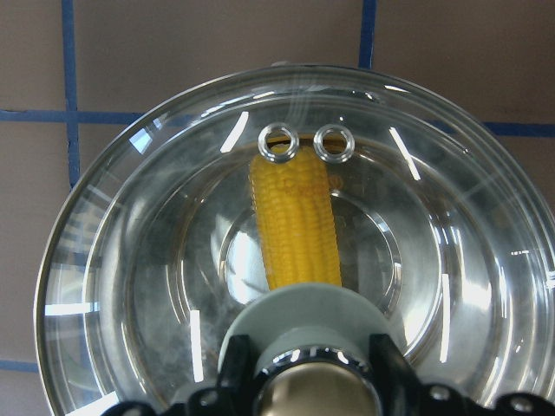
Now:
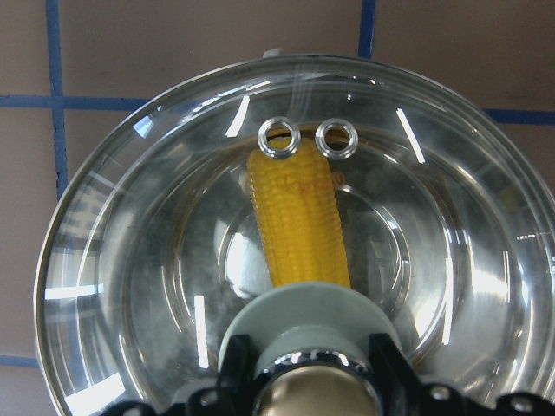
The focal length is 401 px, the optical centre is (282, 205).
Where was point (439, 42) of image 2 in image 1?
[439, 58]
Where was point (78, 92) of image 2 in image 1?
[92, 107]
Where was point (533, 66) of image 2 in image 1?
[532, 80]
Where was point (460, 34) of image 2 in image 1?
[459, 50]
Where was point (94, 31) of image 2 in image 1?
[108, 49]
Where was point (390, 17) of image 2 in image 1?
[392, 35]
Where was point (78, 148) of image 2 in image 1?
[91, 161]
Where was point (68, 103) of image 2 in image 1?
[82, 118]
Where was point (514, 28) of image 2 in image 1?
[513, 44]
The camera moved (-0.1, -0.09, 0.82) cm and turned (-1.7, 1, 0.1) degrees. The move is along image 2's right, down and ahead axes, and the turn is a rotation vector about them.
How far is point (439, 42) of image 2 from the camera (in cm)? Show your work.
In image 1: (439, 58)
Lens distortion: small
With the camera's turn undone = (439, 58) rotated by (1.7, -1, -0.1) degrees = (432, 45)
Parallax in x = 432 - 439 = -7 px, too small to triangulate
Depth by eye ~ 28.6 cm
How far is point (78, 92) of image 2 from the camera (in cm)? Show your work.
In image 1: (92, 107)
Lens distortion: small
With the camera's turn undone = (92, 107) rotated by (1.7, -1, -0.1) degrees = (82, 94)
Parallax in x = 82 - 78 = 4 px, too small to triangulate
Depth by eye ~ 31.4 cm
